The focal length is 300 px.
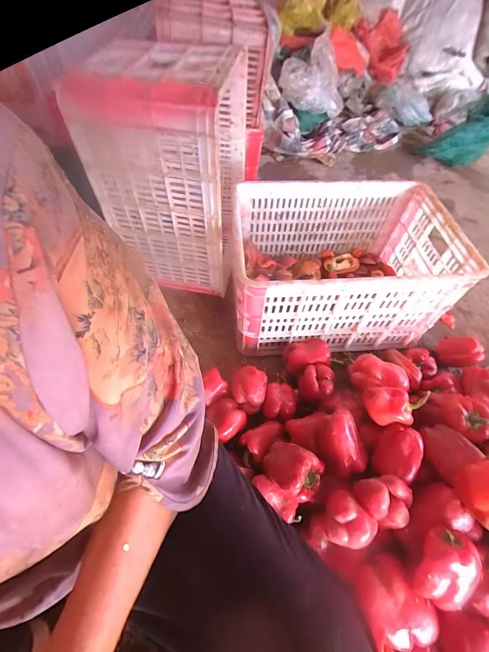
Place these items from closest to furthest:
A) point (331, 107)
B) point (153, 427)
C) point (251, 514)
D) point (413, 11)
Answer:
1. point (153, 427)
2. point (251, 514)
3. point (331, 107)
4. point (413, 11)

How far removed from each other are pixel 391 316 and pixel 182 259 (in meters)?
0.542

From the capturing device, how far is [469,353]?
2.419ft

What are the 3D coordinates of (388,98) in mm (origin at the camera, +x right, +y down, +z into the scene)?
(671, -1061, 1399)

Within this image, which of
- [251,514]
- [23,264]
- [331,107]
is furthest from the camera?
[331,107]

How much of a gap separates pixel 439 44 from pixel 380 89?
1.533ft

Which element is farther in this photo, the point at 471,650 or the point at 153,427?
the point at 471,650

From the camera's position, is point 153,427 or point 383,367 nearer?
point 153,427

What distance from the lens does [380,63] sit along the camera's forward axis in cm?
147.2

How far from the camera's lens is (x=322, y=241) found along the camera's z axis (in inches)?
35.36

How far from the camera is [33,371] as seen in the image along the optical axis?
142 mm

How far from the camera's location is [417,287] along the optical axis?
0.614m

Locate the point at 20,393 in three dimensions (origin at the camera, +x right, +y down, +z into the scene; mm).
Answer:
(-109, 33, 145)

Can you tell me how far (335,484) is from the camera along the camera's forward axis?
572mm

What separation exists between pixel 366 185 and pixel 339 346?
1.374 feet

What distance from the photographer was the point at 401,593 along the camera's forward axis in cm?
46.4

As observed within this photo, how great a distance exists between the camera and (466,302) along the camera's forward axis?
2.994 ft

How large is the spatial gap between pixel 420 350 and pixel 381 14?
5.145ft

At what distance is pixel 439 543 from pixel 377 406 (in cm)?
21.5

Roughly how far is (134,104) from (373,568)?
904 millimetres

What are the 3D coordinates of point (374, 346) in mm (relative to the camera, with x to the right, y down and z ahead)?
(350, 56, 807)

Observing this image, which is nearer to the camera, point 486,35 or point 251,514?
point 251,514

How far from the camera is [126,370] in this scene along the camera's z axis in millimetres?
208
